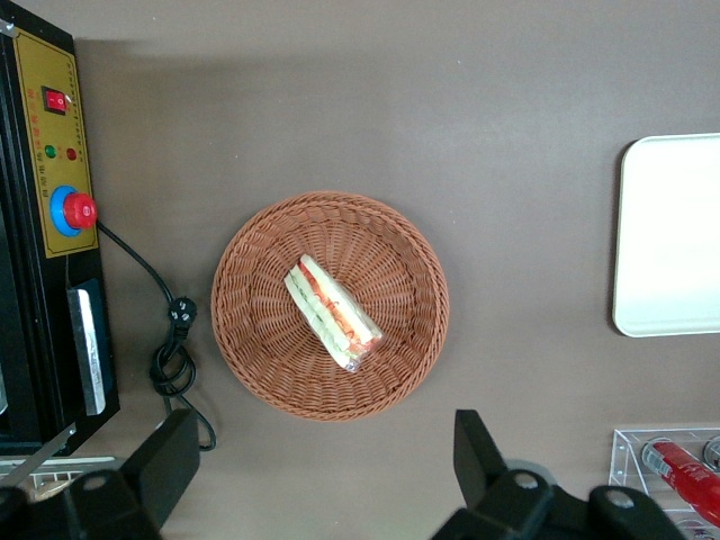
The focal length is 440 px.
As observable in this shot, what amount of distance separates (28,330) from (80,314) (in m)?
0.048

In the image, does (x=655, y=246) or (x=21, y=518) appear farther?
(x=655, y=246)

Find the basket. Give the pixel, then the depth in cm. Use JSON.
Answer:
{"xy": [329, 304], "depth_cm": 50.0}

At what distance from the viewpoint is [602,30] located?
1.741 ft

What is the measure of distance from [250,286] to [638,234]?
517 millimetres

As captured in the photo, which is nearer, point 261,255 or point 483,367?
point 261,255

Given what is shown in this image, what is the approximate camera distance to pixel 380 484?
2.117ft

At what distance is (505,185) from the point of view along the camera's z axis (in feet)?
1.850

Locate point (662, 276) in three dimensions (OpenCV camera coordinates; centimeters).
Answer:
(40.4, 0.0, 58.6)

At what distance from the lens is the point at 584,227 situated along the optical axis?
1.888 feet

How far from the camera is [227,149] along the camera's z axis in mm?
552

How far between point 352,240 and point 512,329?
0.253 meters

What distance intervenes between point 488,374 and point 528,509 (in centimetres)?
54.6

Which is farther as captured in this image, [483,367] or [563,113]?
[483,367]

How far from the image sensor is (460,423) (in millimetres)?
137

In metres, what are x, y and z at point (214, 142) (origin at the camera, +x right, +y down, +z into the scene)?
(-0.188, -0.169, 0.550)

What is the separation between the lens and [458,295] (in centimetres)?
59.1

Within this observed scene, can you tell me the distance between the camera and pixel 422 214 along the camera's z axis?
0.570 metres
